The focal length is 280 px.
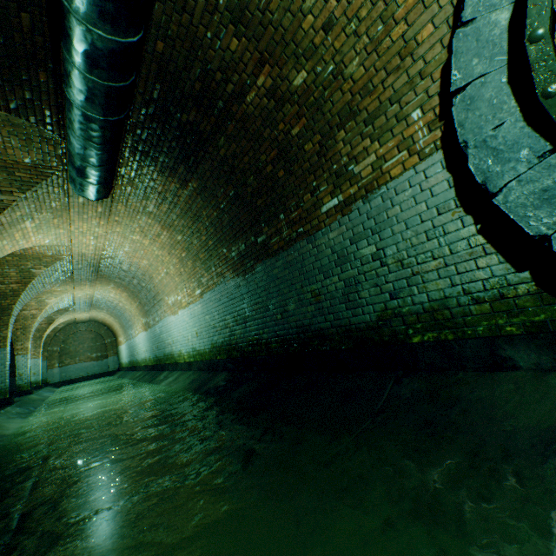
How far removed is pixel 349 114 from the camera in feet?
10.2

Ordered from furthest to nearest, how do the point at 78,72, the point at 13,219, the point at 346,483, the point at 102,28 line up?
the point at 13,219
the point at 78,72
the point at 102,28
the point at 346,483

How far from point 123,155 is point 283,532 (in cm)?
602

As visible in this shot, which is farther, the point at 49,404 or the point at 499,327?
the point at 49,404

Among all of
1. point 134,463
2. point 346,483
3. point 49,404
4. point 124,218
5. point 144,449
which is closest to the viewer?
point 346,483

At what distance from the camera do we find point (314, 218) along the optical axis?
3.79m

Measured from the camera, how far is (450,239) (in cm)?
247

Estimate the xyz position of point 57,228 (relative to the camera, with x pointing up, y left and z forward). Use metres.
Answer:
(1.30, 5.74, 7.25)

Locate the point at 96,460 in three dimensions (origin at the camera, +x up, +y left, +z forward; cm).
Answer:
(-221, 219, 336)

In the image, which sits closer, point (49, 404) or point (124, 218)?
point (124, 218)

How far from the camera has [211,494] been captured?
6.86ft

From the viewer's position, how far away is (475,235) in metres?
2.31

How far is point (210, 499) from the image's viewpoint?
204cm

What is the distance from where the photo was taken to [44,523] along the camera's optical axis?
7.09ft

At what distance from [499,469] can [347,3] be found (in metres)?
3.84

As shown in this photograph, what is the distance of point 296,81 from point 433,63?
153cm

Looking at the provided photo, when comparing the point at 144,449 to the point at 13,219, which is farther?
the point at 13,219

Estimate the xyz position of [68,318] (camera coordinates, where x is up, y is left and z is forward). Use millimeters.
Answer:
(-2790, 14492, 19203)

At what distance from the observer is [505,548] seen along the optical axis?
1061 millimetres

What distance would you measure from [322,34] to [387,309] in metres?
2.98

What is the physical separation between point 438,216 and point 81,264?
37.0 feet

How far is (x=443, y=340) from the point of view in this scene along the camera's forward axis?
2.51 m

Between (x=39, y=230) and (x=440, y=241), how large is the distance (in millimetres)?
8652
